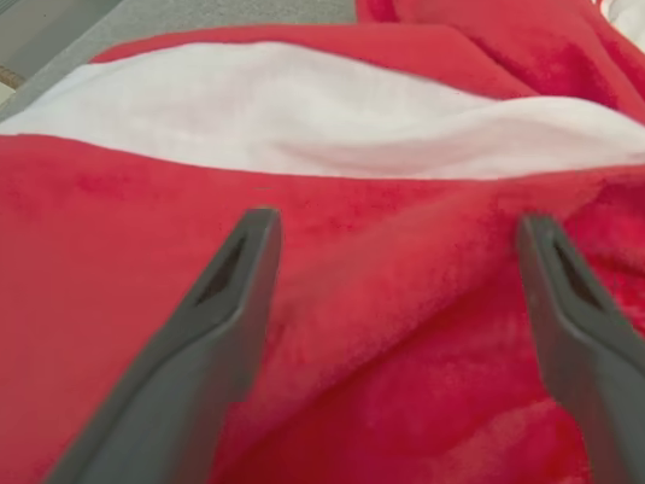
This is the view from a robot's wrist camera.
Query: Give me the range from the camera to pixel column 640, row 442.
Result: Approximately 66 millimetres
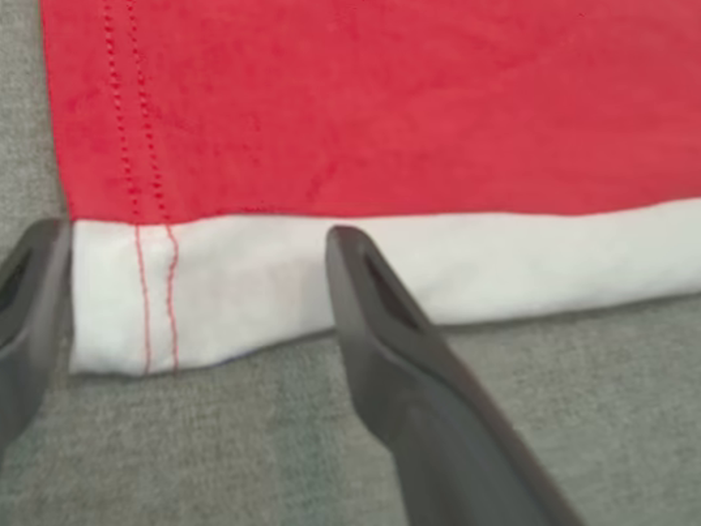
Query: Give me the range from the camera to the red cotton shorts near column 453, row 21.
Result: Approximately 151 millimetres
